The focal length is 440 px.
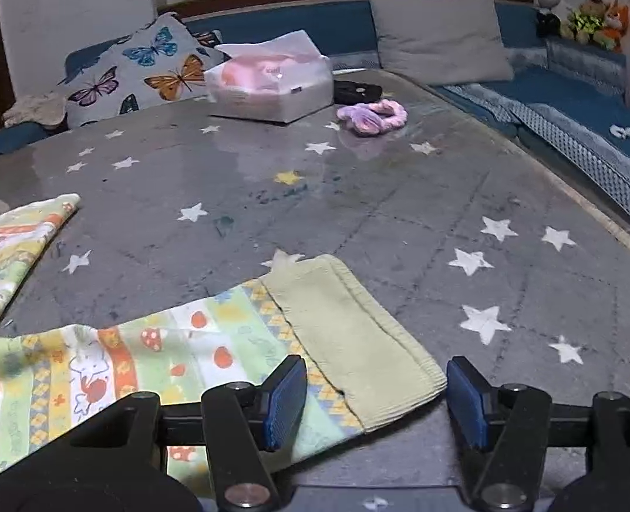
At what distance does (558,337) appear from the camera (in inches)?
6.64

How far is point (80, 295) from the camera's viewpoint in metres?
0.232

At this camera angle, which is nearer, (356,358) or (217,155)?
(356,358)

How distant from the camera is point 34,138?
1.247m

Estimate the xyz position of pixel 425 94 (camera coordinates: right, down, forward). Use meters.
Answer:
(0.125, -0.191, 0.474)

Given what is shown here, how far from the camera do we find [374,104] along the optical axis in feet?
1.378

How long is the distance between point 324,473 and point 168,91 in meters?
1.531

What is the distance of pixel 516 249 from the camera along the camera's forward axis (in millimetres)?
223

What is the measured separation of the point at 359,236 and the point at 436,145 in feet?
0.479

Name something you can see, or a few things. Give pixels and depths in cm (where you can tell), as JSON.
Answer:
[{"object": "purple scrunchie", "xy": [372, 114]}, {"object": "sleeve", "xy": [140, 372], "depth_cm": 17.5}, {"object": "tissue pack", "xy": [269, 84], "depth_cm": 40.5}]

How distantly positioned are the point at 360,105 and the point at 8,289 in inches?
13.90

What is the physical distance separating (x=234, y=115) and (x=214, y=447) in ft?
1.408

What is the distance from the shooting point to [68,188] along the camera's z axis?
368 mm

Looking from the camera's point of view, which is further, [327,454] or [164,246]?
[164,246]

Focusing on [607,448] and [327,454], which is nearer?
[607,448]

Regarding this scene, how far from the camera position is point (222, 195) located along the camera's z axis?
0.308 m

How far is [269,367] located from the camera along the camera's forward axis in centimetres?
16.8

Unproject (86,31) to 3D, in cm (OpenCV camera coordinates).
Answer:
(-108.7, -101.3, 160.6)
